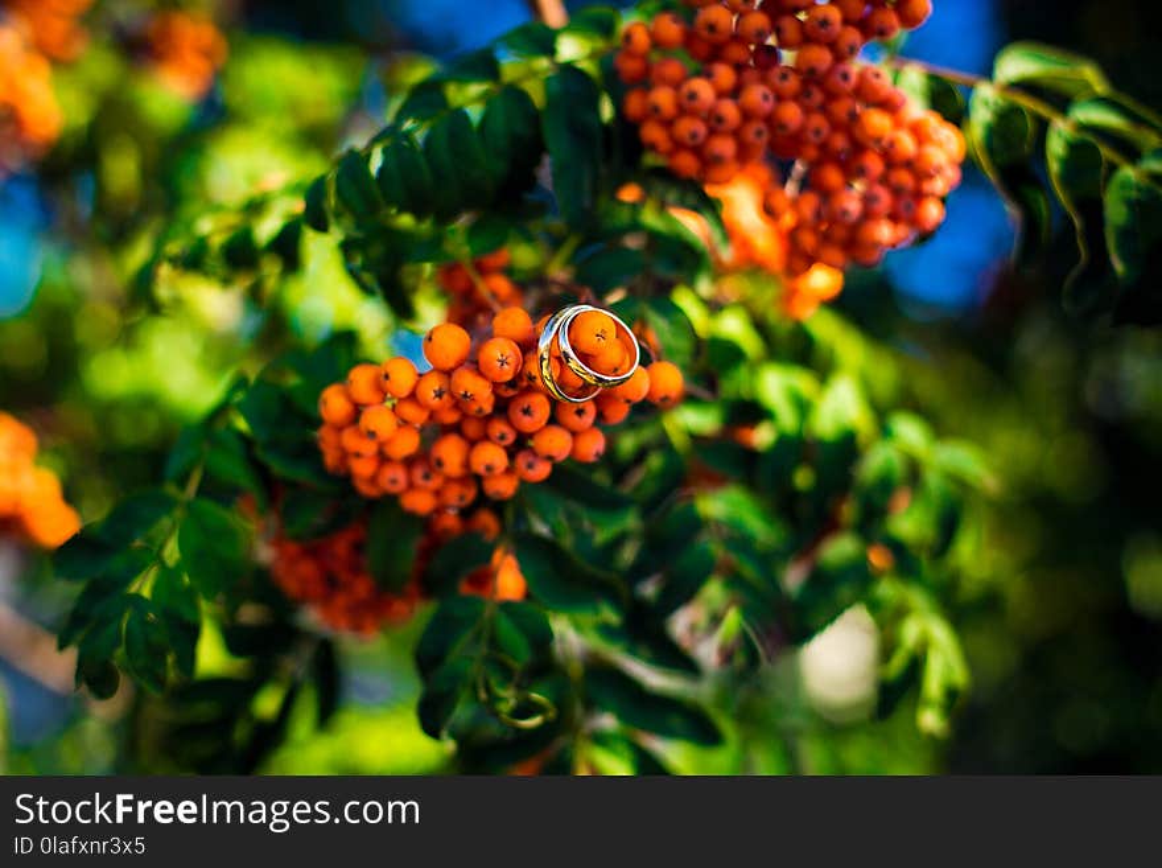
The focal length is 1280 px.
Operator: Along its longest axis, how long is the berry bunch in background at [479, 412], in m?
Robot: That's around 0.08 m.
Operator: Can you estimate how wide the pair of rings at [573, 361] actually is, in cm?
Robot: Best guess: 2 cm.
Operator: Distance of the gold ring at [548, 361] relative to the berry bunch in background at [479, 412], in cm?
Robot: Looks like 2 cm.
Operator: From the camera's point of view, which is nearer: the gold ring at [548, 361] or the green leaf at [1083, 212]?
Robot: That's the gold ring.
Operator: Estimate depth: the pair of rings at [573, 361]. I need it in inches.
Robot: Close to 11 in.
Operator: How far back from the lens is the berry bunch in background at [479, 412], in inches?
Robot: Looks like 11 in.
